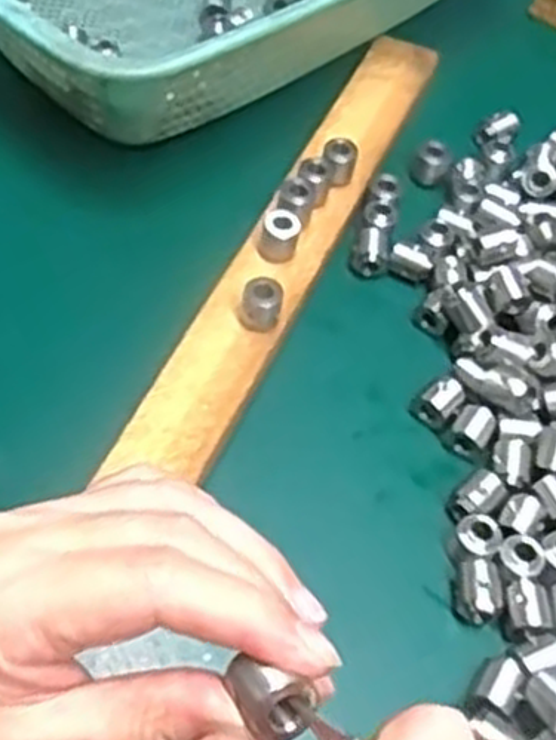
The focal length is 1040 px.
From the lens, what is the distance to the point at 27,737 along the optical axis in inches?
9.42

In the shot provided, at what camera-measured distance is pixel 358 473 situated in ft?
1.351

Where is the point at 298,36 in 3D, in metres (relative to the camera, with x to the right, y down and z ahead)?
(0.010, -0.169, 0.519)

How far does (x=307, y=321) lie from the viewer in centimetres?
45.0

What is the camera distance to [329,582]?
391 mm

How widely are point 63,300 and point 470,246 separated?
0.605m

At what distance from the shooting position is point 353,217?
473 mm

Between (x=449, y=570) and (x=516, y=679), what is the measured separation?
0.046 meters

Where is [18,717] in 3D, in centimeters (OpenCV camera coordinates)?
(-6.0, 7.9, 24.0)

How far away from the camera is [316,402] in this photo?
426 mm

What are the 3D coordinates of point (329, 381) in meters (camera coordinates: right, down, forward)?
(0.020, 0.004, 0.433)

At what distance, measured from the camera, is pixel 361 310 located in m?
0.460

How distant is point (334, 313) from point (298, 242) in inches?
1.36

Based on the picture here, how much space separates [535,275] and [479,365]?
0.053m

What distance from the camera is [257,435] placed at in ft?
1.360

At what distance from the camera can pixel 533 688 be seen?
358 millimetres

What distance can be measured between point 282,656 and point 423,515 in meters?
0.182
